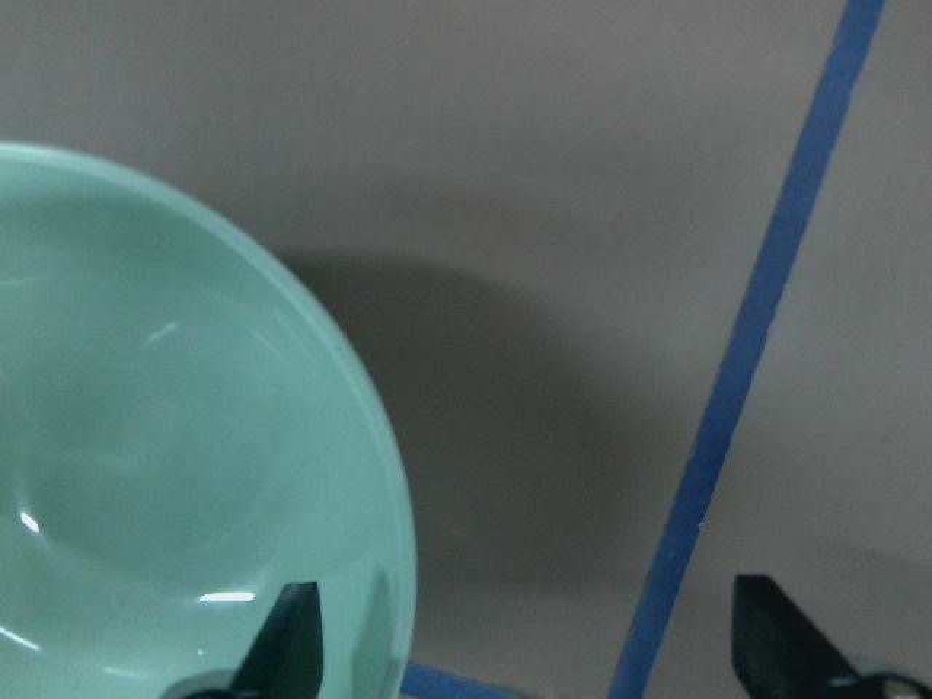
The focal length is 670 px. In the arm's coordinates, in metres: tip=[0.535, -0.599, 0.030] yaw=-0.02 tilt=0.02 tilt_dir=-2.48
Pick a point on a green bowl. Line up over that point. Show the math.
Green bowl: pixel (146, 465)
Spot straight below the gripper: (515, 543)
Error right in the picture ≈ -0.100 m
Error up in the picture ≈ 0.026 m
Picture right, in the arm's axes = (cos(yaw), sin(yaw)) = (cos(-0.02), sin(-0.02)) = (1.000, -0.020)
Picture up, in the arm's axes = (-sin(yaw), cos(yaw)) = (0.020, 1.000)
Move = error right · picture right + error up · picture up = -0.100 · (1.000, -0.020) + 0.026 · (0.020, 1.000) = (-0.099, 0.028) m
Target = tip + move = (0.535, -0.599) + (-0.099, 0.028) = (0.436, -0.571) m
Distance to move = √((-0.099)² + 0.028²) = 0.103 m
Lined up already (within 0.02 m)? 0.103 ≥ 0.02, so no
